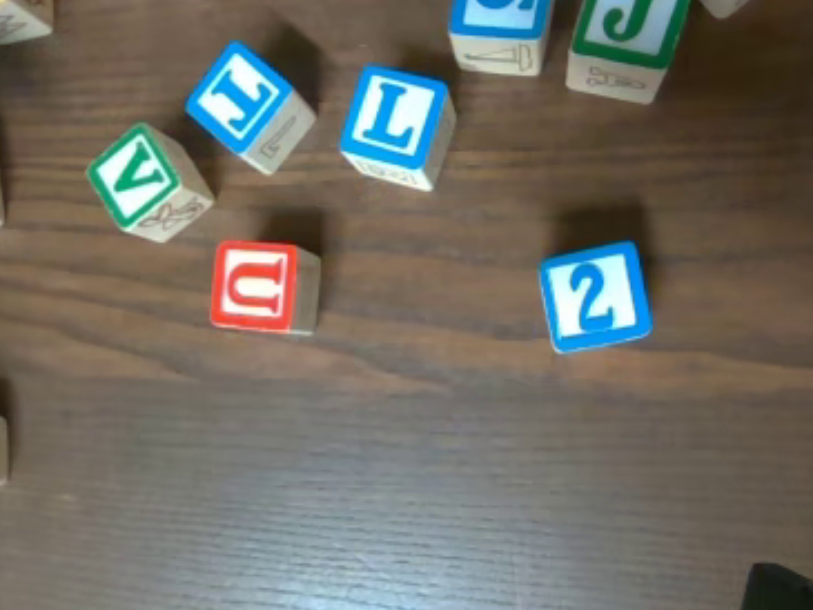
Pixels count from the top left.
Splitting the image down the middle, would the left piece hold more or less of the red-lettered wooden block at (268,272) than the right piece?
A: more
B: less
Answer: A
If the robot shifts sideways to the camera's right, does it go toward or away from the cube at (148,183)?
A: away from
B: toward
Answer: A
